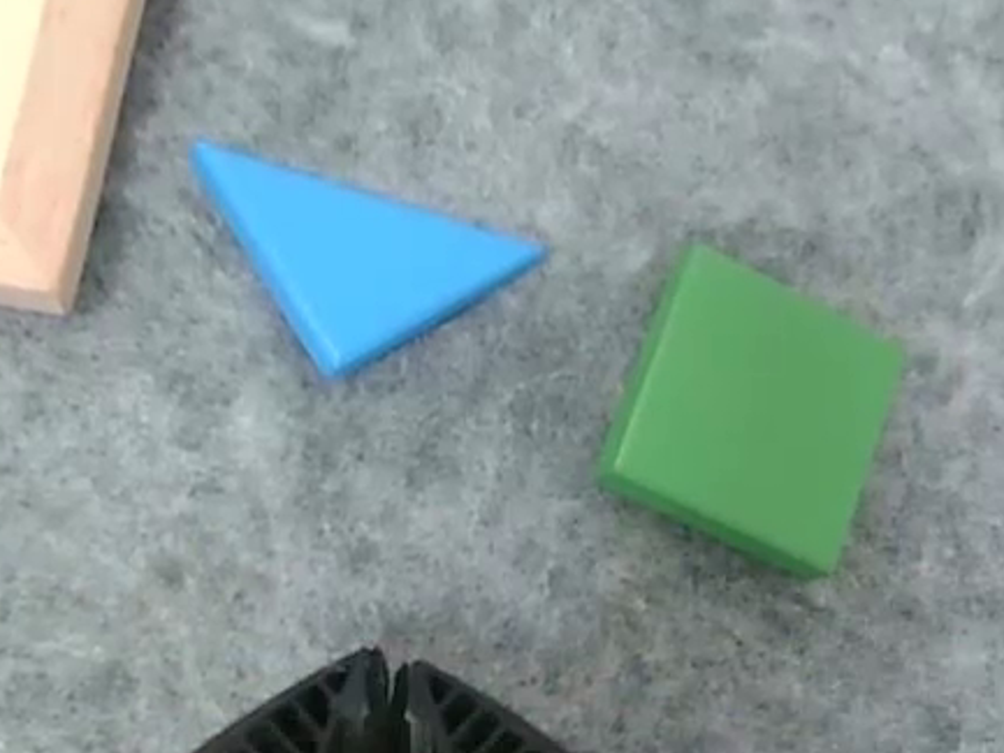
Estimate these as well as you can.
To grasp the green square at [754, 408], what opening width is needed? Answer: 3.6 cm
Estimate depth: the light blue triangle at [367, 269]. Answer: 13.6 cm
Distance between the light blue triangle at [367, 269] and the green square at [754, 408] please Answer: 5.5 cm
